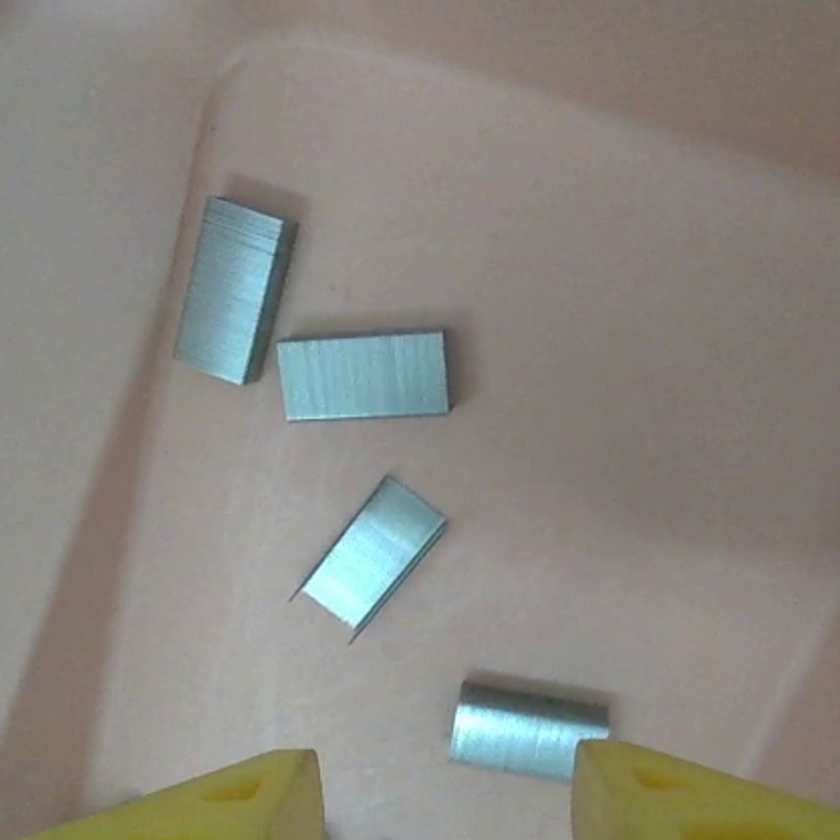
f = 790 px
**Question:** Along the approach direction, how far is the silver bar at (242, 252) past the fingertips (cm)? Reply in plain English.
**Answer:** I'd say 5.1 centimetres.

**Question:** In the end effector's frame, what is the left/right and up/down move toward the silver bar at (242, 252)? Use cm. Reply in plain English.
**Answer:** The gripper should go 3.0 centimetres to the left and 5.3 centimetres up.

